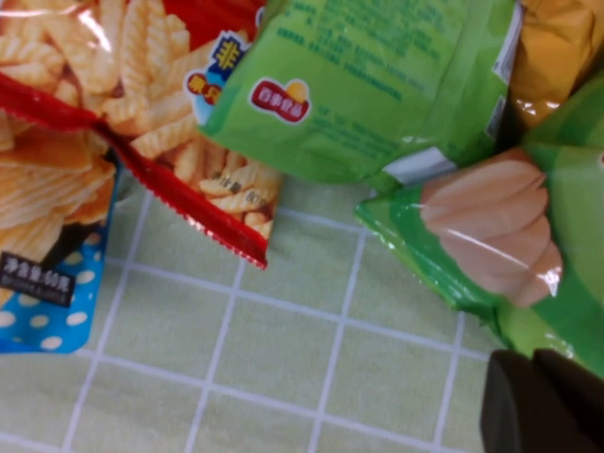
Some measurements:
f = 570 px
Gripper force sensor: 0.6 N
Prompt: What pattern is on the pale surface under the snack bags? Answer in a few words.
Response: A grid of light lines

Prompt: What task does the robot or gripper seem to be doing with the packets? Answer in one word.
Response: Picking

Prompt: How far apart are point (157, 45) and the green chip bag near (377, 85) in real space, point to point, in inches?
Response: 2.9 inches

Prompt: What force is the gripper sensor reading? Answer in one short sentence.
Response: The gripper force sensor reads 0.6 N.

Prompt: How far does the camera sit from point (438, 157), in inches?
Response: 7.9 inches

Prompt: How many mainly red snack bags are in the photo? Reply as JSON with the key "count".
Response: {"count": 1}

